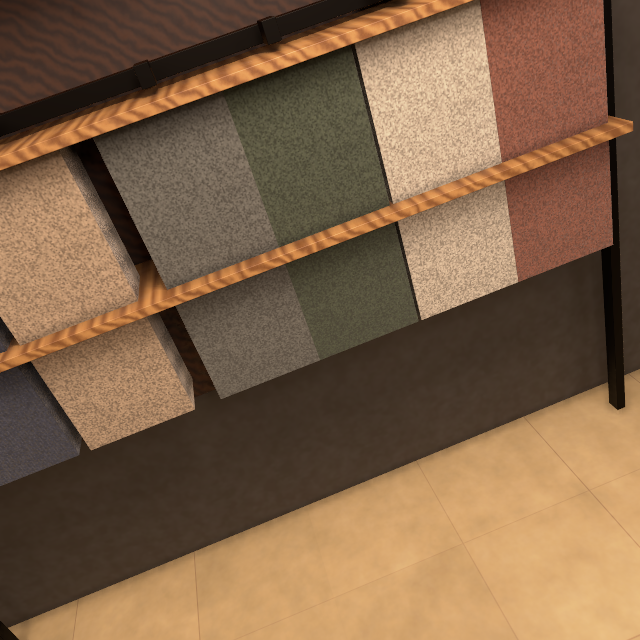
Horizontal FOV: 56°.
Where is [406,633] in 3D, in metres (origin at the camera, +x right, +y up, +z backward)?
(0.307, -1.114, -2.122)

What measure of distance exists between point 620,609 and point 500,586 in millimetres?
389

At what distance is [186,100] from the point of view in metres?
1.477

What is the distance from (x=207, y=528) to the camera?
2670 mm

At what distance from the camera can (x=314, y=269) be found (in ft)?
6.023

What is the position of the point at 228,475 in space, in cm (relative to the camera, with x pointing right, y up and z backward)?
(-39.2, -66.7, -256.0)

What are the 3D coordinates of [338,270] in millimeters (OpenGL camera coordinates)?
(58, 154, -1857)

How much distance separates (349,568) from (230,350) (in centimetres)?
111.6

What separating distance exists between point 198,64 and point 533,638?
6.815 ft

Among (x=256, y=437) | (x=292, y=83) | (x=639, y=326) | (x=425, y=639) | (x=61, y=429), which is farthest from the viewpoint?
(x=639, y=326)

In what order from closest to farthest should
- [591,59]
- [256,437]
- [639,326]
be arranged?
[591,59] < [256,437] < [639,326]

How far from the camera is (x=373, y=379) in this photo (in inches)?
98.78

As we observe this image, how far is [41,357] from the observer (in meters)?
1.757

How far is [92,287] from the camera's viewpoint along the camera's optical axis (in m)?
1.698

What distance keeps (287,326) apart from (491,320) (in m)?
1.026

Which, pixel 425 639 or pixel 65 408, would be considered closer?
pixel 65 408

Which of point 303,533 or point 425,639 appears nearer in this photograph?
point 425,639

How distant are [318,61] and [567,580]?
190.6 centimetres

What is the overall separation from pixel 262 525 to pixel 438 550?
32.20 inches

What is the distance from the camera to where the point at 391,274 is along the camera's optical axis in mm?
1908

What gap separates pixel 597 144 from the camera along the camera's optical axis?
1.802 m

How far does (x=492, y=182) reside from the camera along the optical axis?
5.829 feet

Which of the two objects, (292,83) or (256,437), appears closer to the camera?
(292,83)
